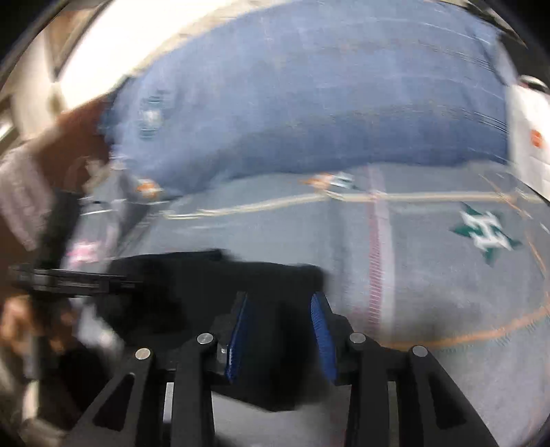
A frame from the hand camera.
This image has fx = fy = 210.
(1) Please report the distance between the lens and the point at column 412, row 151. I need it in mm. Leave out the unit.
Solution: 339
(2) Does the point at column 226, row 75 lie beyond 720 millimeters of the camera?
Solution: no
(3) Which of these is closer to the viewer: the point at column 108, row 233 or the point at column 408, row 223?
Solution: point at column 408, row 223
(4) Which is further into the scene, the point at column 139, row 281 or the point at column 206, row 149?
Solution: point at column 206, row 149
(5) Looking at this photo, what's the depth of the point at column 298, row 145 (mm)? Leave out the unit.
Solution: 411
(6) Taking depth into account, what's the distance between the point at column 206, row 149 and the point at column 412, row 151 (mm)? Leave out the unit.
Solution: 469
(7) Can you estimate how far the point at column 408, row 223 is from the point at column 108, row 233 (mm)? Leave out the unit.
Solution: 623
